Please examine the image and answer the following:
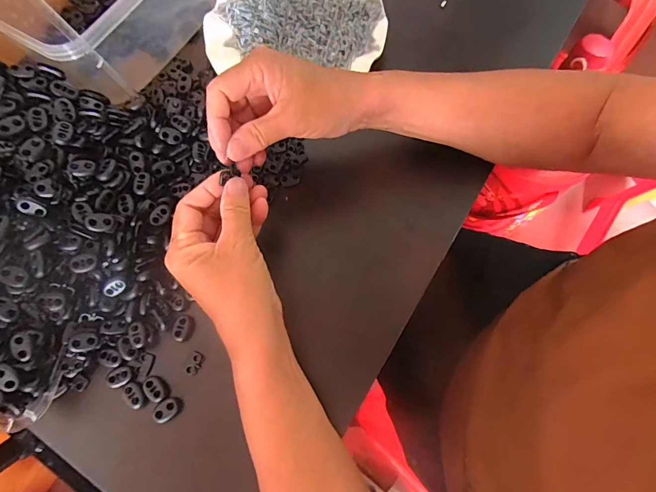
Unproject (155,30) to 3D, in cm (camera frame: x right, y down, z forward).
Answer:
(-19.1, -23.8, 43.7)

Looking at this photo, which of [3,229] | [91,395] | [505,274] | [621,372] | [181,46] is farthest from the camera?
[505,274]

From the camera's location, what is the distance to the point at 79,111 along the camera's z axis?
341 millimetres

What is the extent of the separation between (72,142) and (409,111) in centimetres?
28.1

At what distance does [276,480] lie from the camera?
0.246 metres

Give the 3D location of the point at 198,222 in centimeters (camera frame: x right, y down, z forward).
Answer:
(-9.5, -1.7, 29.0)

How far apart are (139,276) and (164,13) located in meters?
0.302

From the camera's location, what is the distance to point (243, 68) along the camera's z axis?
0.278 metres

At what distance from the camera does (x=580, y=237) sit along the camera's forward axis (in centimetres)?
108.9

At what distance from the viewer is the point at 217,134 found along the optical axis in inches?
11.29

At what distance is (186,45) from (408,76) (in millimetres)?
278

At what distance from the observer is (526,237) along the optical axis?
1.141m

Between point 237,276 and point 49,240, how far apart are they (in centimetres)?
16.6

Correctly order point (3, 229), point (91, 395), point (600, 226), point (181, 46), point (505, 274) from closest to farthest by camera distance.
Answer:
point (3, 229), point (91, 395), point (181, 46), point (505, 274), point (600, 226)

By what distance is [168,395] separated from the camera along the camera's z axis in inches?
12.59

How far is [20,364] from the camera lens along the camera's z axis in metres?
0.293

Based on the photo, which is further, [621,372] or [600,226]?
[600,226]

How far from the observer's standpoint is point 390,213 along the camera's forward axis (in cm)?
38.3

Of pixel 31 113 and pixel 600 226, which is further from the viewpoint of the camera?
pixel 600 226

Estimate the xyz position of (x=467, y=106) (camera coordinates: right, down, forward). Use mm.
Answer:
(111, -111, 316)

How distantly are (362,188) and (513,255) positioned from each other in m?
0.251

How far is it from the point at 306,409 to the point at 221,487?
10.4 cm

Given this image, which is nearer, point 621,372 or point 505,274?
point 621,372
